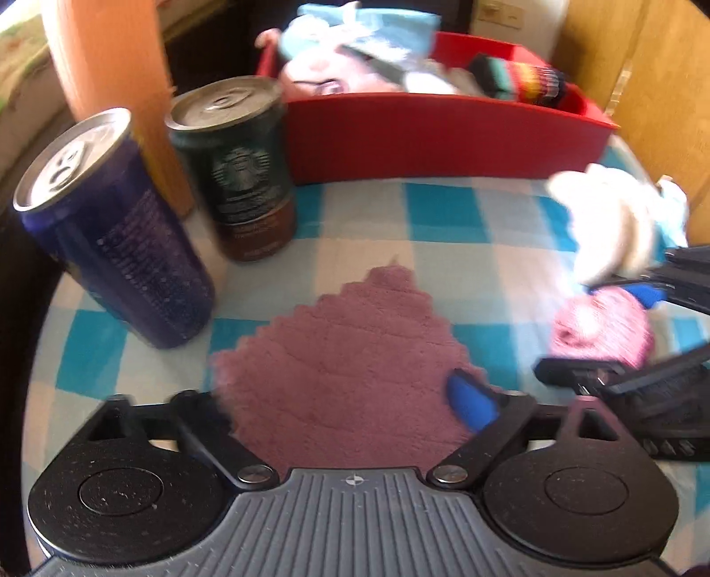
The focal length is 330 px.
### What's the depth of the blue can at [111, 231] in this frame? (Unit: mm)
I'd say 86mm.

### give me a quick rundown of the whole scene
A table with a blue and white checkered cover holds a crumpled mauve cloth in the middle, with two cans and a tall orange-ish cylinder on the left. A red bin full of mixed items sits at the back, and there are small white and pink soft items on the right. Black gripper parts show at the bottom, and another dark gripper reaches in from the right.

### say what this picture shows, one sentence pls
A robot gripper is over a checkered tablecloth with a mauve cloth, two drink cans and a filled red container on it.

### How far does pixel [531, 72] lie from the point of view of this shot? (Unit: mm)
Somewhere near 199mm.

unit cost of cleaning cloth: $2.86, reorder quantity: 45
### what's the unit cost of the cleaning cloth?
The cleaning cloth costs $2.86 per unit.

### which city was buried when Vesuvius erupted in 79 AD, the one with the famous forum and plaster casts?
That was Pompeii.

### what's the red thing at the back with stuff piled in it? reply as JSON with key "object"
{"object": "bin"}

